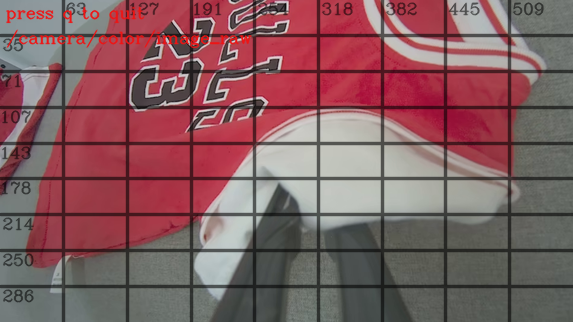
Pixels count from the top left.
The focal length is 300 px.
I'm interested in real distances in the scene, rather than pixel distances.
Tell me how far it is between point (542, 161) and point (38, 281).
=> 431 mm
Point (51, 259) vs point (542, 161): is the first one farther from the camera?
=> yes
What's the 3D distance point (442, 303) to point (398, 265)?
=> 24 mm
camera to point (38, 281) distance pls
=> 323 mm
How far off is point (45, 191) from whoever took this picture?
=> 326 mm
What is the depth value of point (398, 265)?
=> 138 mm
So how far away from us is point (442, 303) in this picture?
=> 128 mm
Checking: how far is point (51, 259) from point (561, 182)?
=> 393 mm
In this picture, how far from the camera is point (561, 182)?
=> 108 mm
